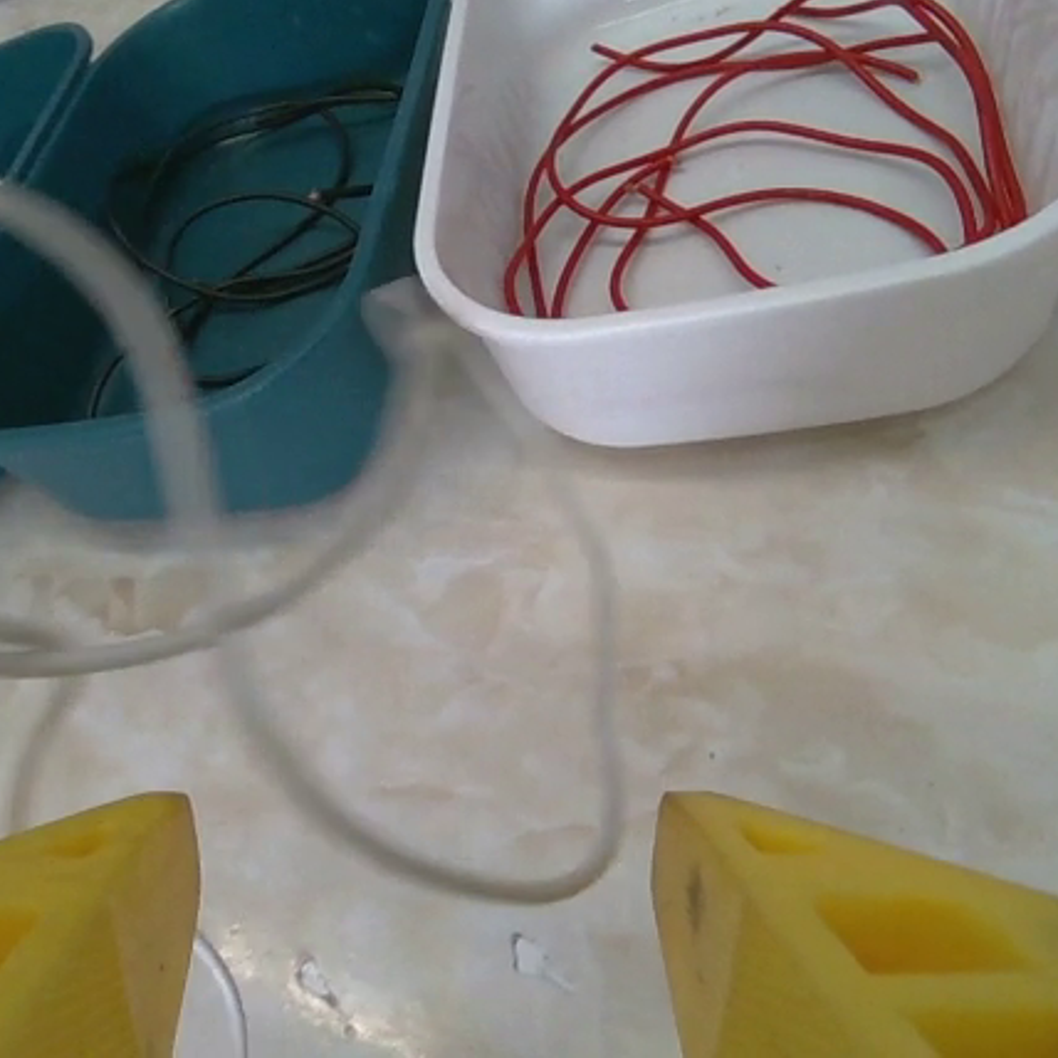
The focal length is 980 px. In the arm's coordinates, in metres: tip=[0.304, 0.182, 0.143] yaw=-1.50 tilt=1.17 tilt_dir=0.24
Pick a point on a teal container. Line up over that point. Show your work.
Teal container: pixel (16, 391)
Going straight down, the gripper lands at: (679, 1056)
Error right in the image ≈ -0.189 m
Error up in the image ≈ 0.210 m
Image right, in the arm's axes = (cos(yaw), sin(yaw)) = (cos(-1.50), sin(-1.50)) = (0.071, -0.997)
Image up, in the arm's axes = (-sin(yaw), cos(yaw)) = (0.997, 0.071)
Move = error right · image right + error up · image up = -0.189 · (0.071, -0.997) + 0.210 · (0.997, 0.071) = (0.196, 0.203) m
Target = tip + move = (0.304, 0.182) + (0.196, 0.203) = (0.500, 0.385) m
Distance to move = √(0.196² + 0.203²) = 0.282 m
Lined up to begin with (within 0.02 m)? 0.282 ≥ 0.02, so no
